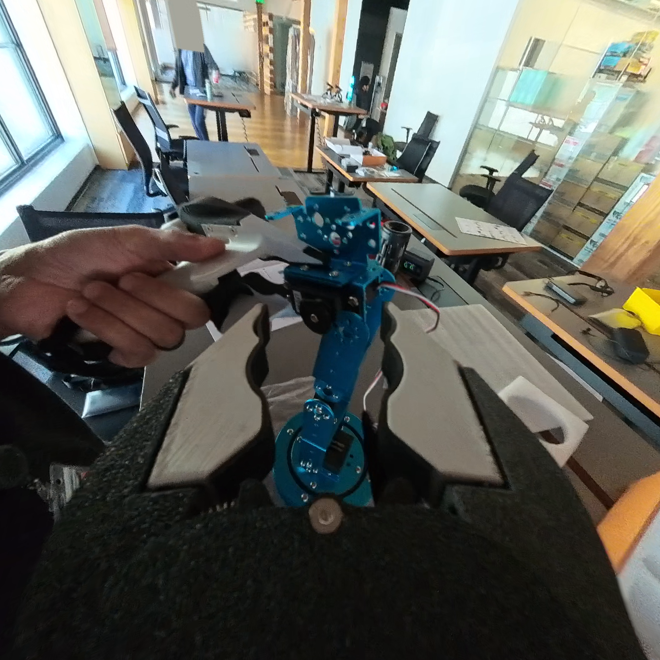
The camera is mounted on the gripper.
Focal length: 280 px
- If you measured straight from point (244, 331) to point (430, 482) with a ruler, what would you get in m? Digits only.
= 0.079
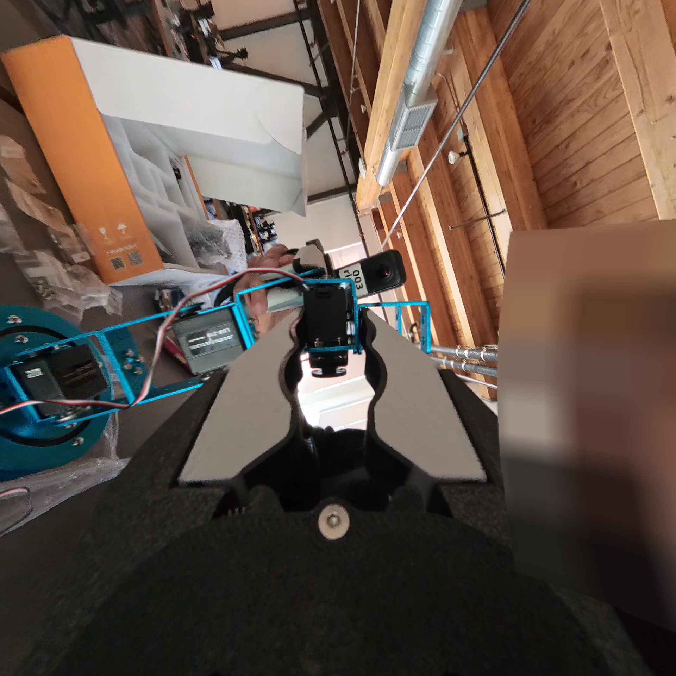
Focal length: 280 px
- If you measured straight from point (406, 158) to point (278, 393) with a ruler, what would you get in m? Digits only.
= 5.619
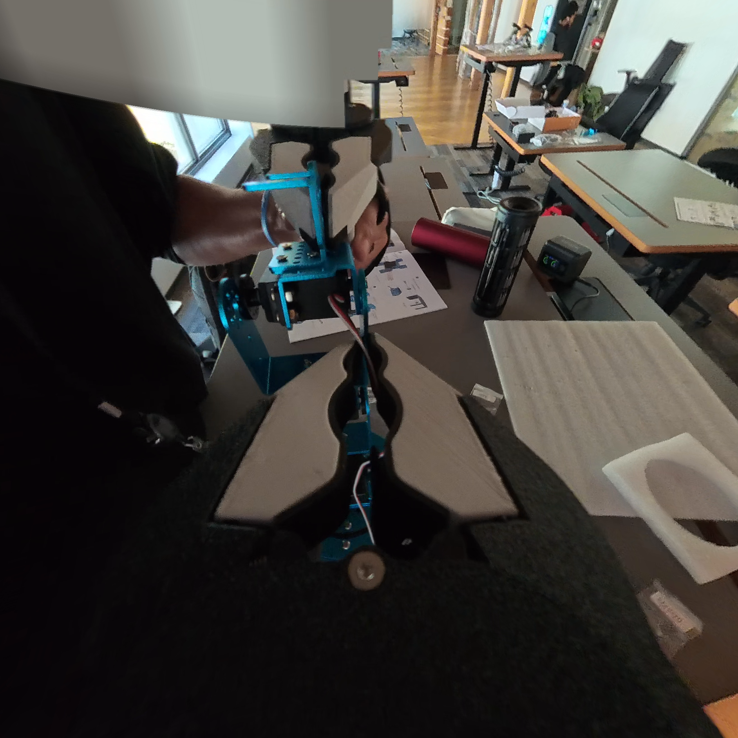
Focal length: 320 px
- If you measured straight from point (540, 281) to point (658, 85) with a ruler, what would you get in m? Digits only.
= 3.202
